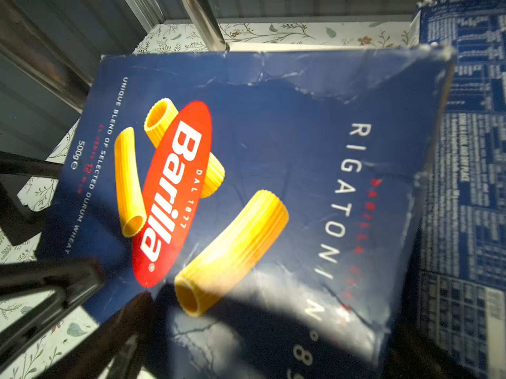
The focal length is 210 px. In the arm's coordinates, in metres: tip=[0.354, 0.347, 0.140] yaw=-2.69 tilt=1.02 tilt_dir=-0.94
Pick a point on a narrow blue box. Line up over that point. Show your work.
Narrow blue box: at (497, 164)
Spot straight below the gripper: (260, 307)
Error right in the picture ~ 0.125 m
Error up in the picture ~ 0.064 m
Picture right, in the arm's axes = (cos(yaw), sin(yaw)) = (cos(-2.69), sin(-2.69)) = (-0.900, -0.436)
Picture up, in the arm's axes = (-sin(yaw), cos(yaw)) = (0.436, -0.900)
Move = error right * picture right + error up * picture up = 0.125 * (-0.900, -0.436) + 0.064 * (0.436, -0.900) = (-0.085, -0.112) m
Goal = tip + move = (0.354, 0.347) + (-0.085, -0.112) = (0.269, 0.235) m
Distance to move = sqrt((-0.085)**2 + (-0.112)**2) = 0.141 m
Lined up already (within 0.02 m)? 0.141 >= 0.02, so no
